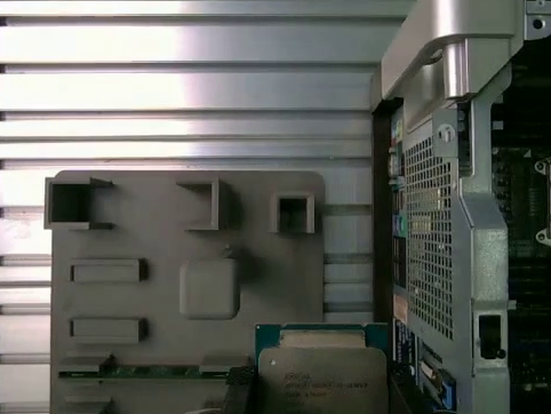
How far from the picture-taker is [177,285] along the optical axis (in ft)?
1.21

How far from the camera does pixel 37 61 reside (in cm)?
38.4

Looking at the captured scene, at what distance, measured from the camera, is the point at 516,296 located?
34.5 centimetres

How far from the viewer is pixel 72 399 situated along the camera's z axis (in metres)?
0.36

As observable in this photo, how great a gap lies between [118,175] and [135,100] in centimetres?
6.5

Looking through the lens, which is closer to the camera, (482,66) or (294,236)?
(482,66)

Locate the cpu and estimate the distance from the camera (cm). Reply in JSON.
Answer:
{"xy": [322, 404], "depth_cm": 14.7}

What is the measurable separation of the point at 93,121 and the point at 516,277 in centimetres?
36.4

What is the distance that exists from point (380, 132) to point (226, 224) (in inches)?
5.57

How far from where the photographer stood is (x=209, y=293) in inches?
8.97

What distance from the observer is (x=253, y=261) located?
36.8 cm

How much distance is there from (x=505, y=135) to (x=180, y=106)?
264 mm

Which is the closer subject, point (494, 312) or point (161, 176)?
point (494, 312)

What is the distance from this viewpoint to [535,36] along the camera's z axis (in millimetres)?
206

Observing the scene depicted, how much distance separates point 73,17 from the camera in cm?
38.5

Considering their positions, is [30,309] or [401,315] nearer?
[401,315]

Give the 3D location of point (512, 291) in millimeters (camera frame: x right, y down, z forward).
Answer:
(185, 66, 345)

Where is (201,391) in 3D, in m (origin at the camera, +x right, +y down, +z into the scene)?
(-0.059, 0.148, 0.364)
